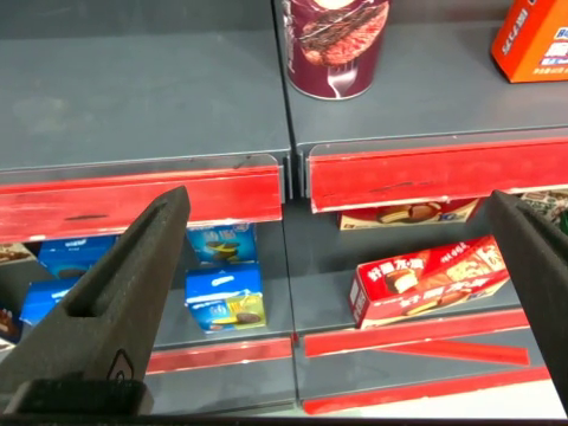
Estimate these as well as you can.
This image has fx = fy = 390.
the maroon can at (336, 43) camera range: 23.2 cm
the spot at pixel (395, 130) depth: 25.1 cm
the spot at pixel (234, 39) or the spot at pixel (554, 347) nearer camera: the spot at pixel (554, 347)
